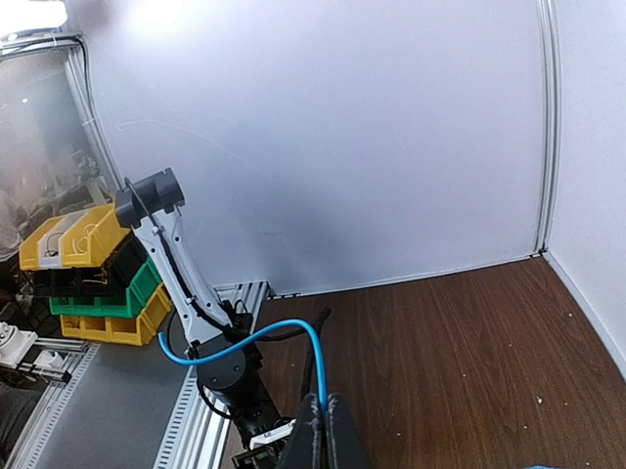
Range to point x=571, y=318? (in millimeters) About 509 millimeters.
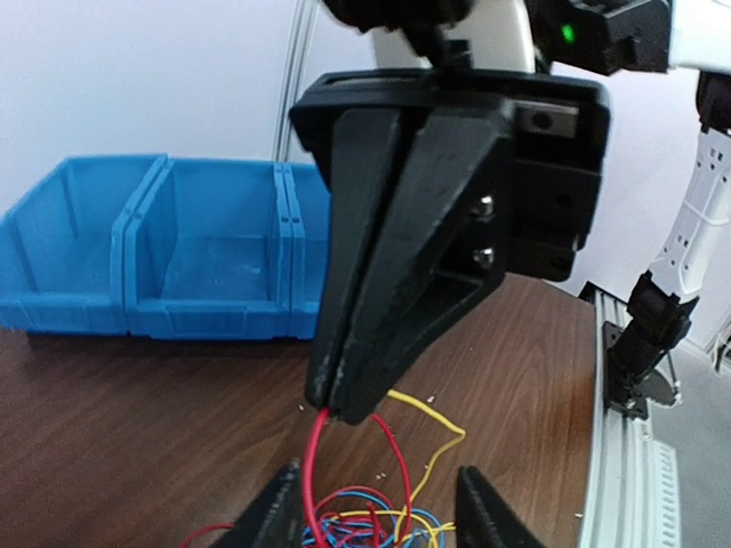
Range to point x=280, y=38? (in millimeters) About 662 millimeters.
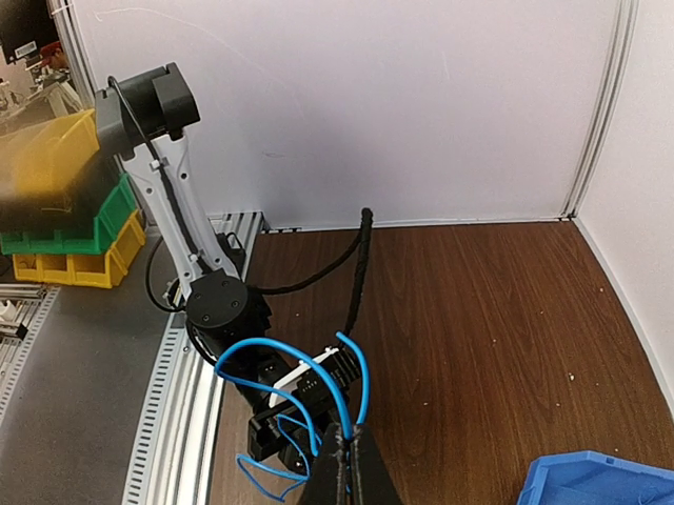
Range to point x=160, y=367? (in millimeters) About 503 millimeters.
